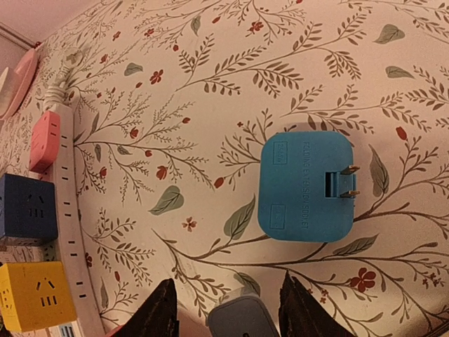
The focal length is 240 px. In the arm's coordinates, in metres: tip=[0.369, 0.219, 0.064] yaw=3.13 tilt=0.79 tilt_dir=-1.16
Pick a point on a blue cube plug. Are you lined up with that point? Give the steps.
Blue cube plug: at (307, 189)
Where the gripper would land if lowered straight down: (262, 269)
Gap right in the picture: about 0.032 m
Gap up in the picture: about 0.047 m
Picture right, in the arm's axes = (cos(yaw), sin(yaw)) = (cos(3.13), sin(3.13)) = (-1.000, 0.012)
Picture up, in the arm's axes = (-sin(yaw), cos(yaw)) = (-0.012, -1.000)
Move = gap right * picture right + gap up * picture up = 0.032 * (-1.000, 0.012) + 0.047 * (-0.012, -1.000) = (-0.033, -0.047) m
Target = tip + move = (0.369, 0.219) + (-0.033, -0.047) = (0.336, 0.172) m
Length of the move = sqrt((-0.033)^2 + (-0.047)^2) = 0.057 m
Lined up (within 0.02 m)? 0.057 >= 0.02, so no
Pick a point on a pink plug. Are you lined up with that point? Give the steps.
Pink plug: at (45, 136)
Where the gripper would land if lowered straight down: (262, 269)
Gap right in the picture: about -0.209 m
Gap up in the picture: about 0.115 m
Picture right, in the arm's axes = (cos(yaw), sin(yaw)) = (cos(3.13), sin(3.13)) = (-1.000, 0.012)
Picture up, in the arm's axes = (-sin(yaw), cos(yaw)) = (-0.012, -1.000)
Move = gap right * picture right + gap up * picture up = -0.209 * (-1.000, 0.012) + 0.115 * (-0.012, -1.000) = (0.208, -0.118) m
Target = tip + move = (0.369, 0.219) + (0.208, -0.118) = (0.577, 0.101) m
Length of the move = sqrt(0.208^2 + (-0.118)^2) = 0.239 m
Lined up (within 0.02 m)? 0.239 >= 0.02, so no
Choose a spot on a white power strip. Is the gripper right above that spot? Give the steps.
White power strip: at (59, 173)
Where the gripper would land if lowered straight down: (262, 269)
Gap right in the picture: about -0.207 m
Gap up in the picture: about 0.080 m
Picture right, in the arm's axes = (cos(yaw), sin(yaw)) = (cos(3.13), sin(3.13)) = (-1.000, 0.012)
Picture up, in the arm's axes = (-sin(yaw), cos(yaw)) = (-0.012, -1.000)
Move = gap right * picture right + gap up * picture up = -0.207 * (-1.000, 0.012) + 0.080 * (-0.012, -1.000) = (0.206, -0.082) m
Target = tip + move = (0.369, 0.219) + (0.206, -0.082) = (0.575, 0.137) m
Length of the move = sqrt(0.206^2 + (-0.082)^2) = 0.222 m
Lined up (within 0.02 m)? 0.222 >= 0.02, so no
